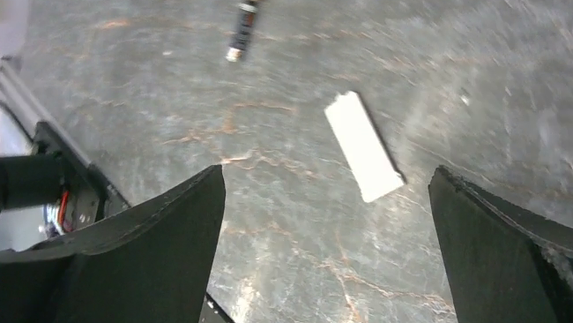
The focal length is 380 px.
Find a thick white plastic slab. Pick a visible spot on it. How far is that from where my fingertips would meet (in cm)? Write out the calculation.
Where the fingertips would meet: pixel (327, 172), depth: about 15.0 cm
Thick white plastic slab: pixel (378, 178), depth: about 21.7 cm
Forward = object depth - fingertip depth = 21.7 - 15.0 = 6.7 cm
Right of the fingertips: about 2.9 cm
Down from the fingertips: about 1.1 cm
Distance = sqrt(forward^2 + right^2 + down^2) = sqrt(6.7^2 + 2.9^2 + 1.1^2) = 7.4 cm
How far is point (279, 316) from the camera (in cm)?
26.5
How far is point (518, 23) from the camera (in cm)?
17.5
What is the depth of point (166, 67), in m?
0.34
